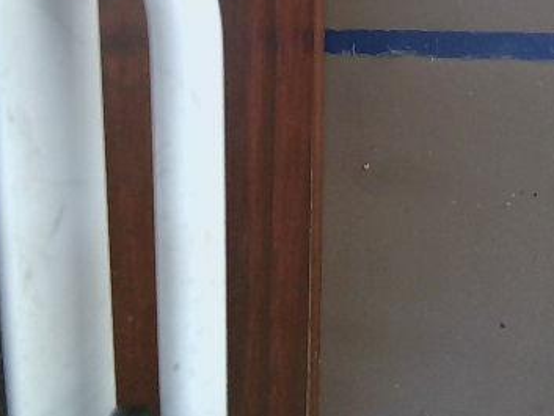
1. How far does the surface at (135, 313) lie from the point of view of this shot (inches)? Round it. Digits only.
7
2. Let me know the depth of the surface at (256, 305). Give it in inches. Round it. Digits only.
10
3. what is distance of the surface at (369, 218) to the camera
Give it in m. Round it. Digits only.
0.28
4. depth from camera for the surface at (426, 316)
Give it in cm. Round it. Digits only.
28
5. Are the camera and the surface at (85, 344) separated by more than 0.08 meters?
Yep
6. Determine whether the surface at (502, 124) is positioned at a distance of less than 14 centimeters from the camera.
Nope
